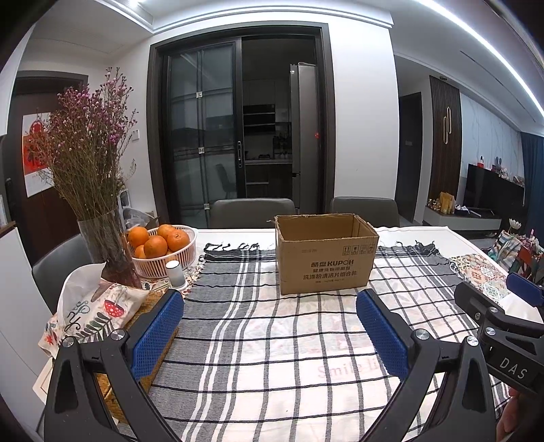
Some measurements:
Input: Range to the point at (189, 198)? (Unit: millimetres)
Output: 1810 mm
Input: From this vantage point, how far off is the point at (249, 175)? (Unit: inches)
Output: 137.4 in
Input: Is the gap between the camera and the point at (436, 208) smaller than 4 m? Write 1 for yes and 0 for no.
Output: 1
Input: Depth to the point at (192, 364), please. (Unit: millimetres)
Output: 307 mm
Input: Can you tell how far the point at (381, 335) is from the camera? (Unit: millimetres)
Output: 80 mm
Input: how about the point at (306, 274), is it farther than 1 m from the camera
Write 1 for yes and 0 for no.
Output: 0
